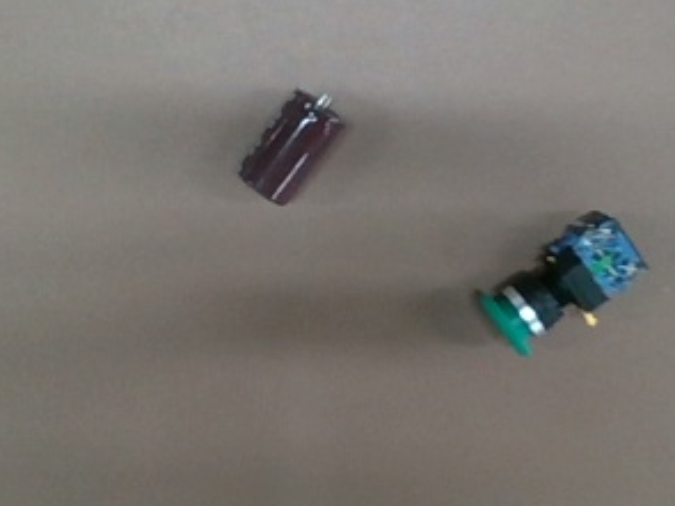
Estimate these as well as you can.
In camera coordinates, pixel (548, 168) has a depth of 0.45m.
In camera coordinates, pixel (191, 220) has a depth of 0.45m.
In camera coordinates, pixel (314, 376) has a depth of 0.47m.
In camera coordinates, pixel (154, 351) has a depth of 0.47m.
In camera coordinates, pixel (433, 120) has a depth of 0.44m.
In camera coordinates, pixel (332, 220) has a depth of 0.45m.
